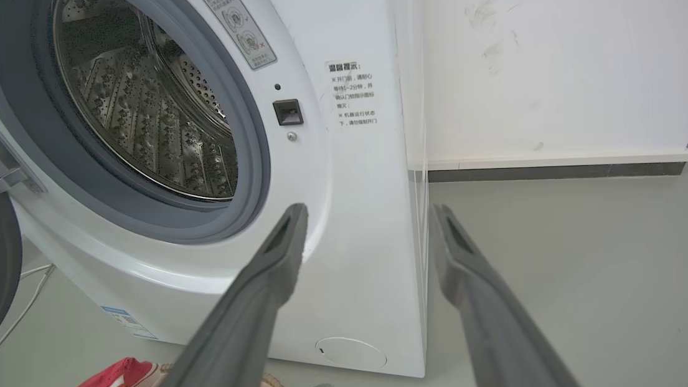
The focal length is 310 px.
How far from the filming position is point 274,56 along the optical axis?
241 mm

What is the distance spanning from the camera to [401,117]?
23.0 cm

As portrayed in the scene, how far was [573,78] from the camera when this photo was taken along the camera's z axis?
677mm

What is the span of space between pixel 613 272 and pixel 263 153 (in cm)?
70.5

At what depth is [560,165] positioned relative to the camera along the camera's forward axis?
2.611 feet

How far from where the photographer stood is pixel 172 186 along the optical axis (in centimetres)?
51.3

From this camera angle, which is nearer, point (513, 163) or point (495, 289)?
point (495, 289)

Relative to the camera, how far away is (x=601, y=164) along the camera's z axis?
0.77 m

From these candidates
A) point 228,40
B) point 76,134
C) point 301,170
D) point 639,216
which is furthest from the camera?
point 639,216

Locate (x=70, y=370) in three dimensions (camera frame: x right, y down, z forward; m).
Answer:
(-0.596, 0.386, 0.666)

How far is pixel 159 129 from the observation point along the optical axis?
664 mm

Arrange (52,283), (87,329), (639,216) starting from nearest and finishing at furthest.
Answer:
(639,216), (87,329), (52,283)

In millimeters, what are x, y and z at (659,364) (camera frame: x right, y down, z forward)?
(497, 271, 426)

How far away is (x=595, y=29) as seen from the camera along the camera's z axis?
60.9 cm

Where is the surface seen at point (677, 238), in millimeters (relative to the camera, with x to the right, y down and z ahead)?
(717, 98, 589)

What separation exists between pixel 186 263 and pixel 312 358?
10.36 inches

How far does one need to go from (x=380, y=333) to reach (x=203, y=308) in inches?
10.94

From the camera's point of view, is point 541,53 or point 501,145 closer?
point 541,53

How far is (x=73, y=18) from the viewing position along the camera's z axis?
404 millimetres

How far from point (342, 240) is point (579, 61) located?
0.72m

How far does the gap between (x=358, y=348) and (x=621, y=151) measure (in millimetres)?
833

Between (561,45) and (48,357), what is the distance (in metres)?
1.37

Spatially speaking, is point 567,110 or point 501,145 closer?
point 567,110
